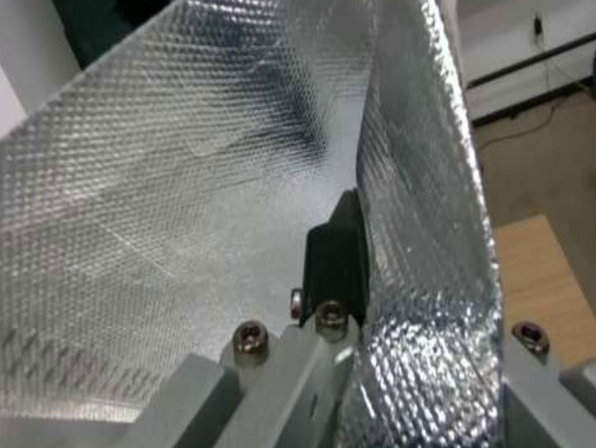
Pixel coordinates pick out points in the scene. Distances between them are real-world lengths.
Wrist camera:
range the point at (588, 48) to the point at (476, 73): 65 cm
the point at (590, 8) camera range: 229 cm
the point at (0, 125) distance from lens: 80 cm
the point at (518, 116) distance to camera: 257 cm
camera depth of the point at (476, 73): 255 cm
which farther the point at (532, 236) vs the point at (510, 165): the point at (510, 165)
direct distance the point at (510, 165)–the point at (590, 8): 92 cm
